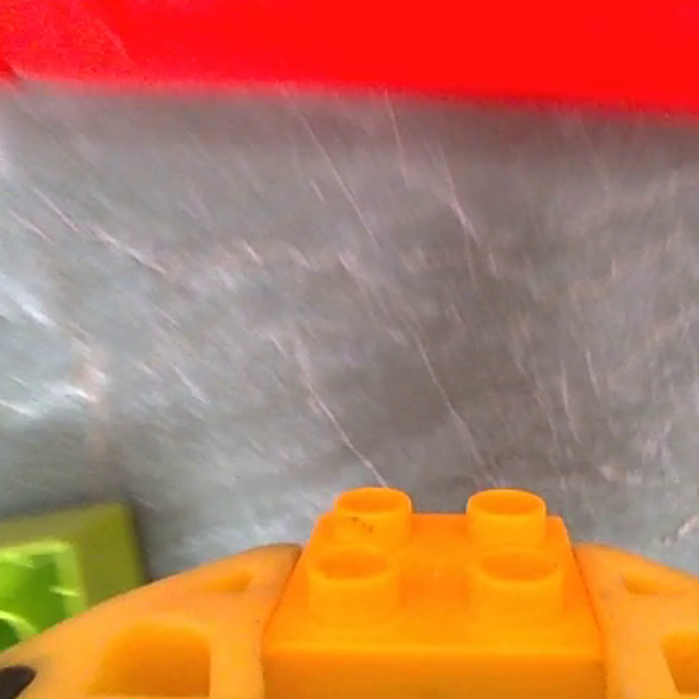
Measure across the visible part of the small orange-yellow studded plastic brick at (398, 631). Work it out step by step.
Real span ≈ 3.0 cm
Edges: (267, 631), (599, 631)
Span in the image = 599 - 267 = 332 px
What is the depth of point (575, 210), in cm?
13.0
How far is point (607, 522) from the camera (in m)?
0.132
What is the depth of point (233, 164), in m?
0.132
